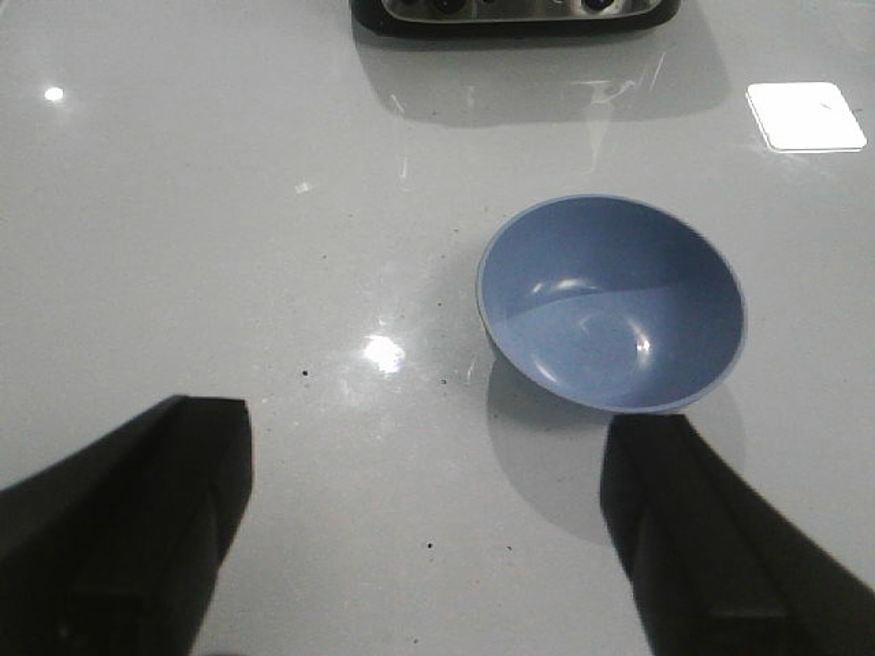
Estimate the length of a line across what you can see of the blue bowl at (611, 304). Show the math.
Actual size ≈ 13.2 cm
Opposite edges: (478, 268), (743, 340)
Size in the image = √((743 − 478)² + (340 − 268)²) = 275 px
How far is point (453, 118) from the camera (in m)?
0.502
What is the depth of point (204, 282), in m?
0.411
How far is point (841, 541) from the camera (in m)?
0.324
